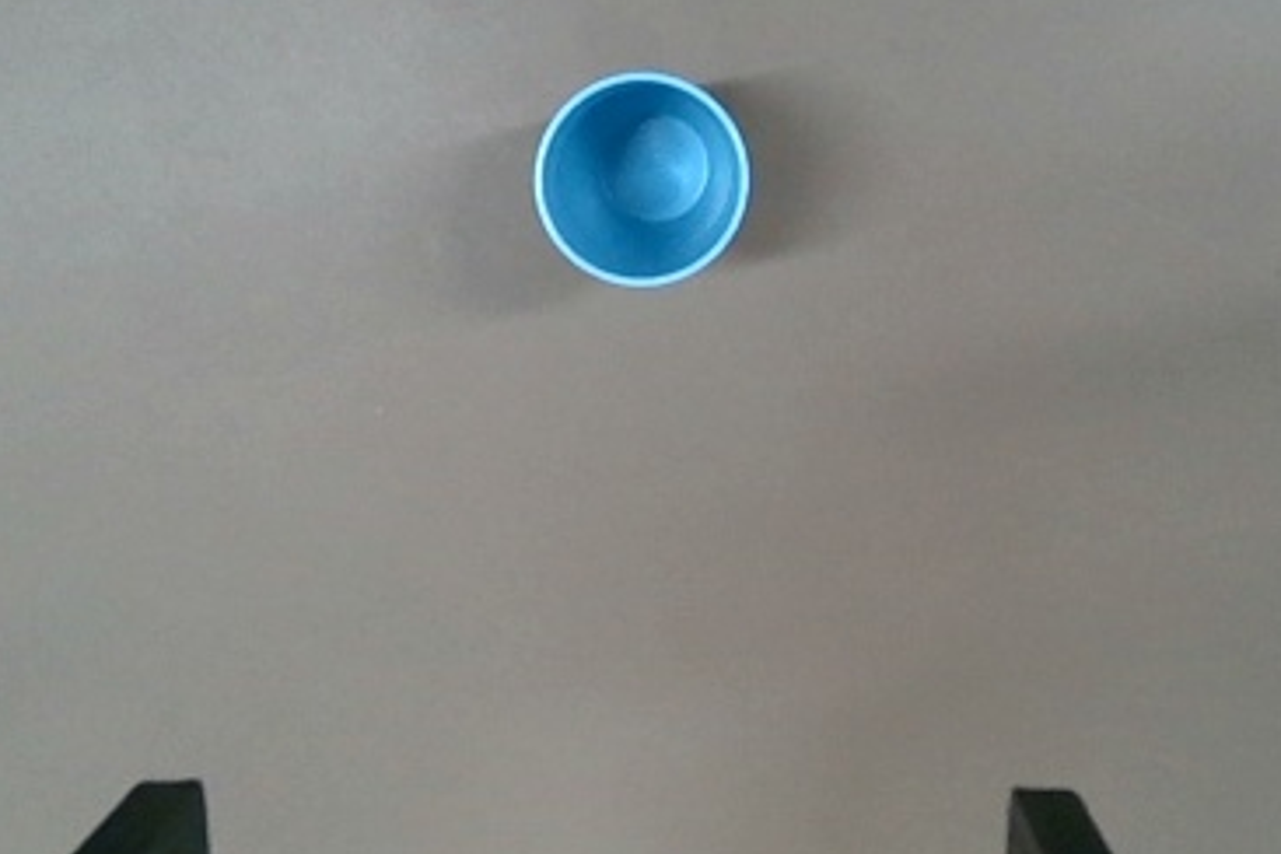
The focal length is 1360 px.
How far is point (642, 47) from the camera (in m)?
0.588
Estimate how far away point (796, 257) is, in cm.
60.5
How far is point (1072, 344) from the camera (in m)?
0.611
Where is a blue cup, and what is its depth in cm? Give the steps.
Pixel: (638, 166)
Edge pixels: (537, 180), (747, 180)
Span in pixels = 747 - 537 = 210 px
Real span: about 8.5 cm
Depth = focal length * real span / span in pixels = 1360 * 8.5 / 210 = 55.0 cm
